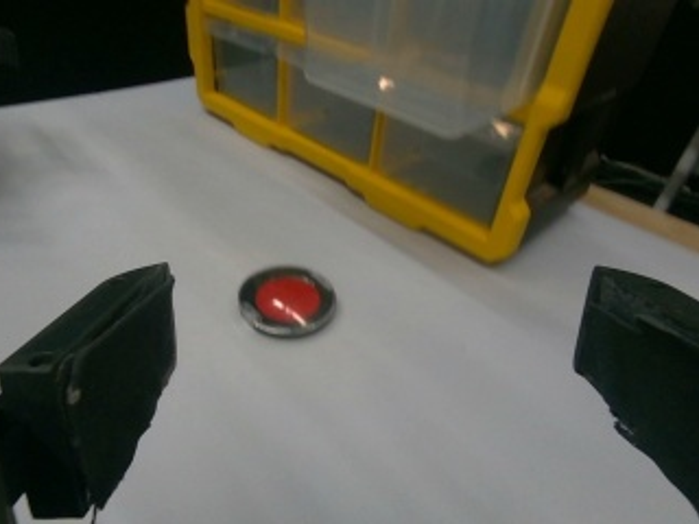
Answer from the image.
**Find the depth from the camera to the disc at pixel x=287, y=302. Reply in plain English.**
Looks like 29.3 cm.

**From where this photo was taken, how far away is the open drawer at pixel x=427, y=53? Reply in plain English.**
About 24.0 cm.

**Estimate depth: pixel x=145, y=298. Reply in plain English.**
The camera is 8.0 cm from pixel x=145, y=298.

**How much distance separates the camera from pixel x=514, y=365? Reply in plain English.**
Depth: 28.2 cm.

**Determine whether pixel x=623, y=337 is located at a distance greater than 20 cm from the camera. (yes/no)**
No.

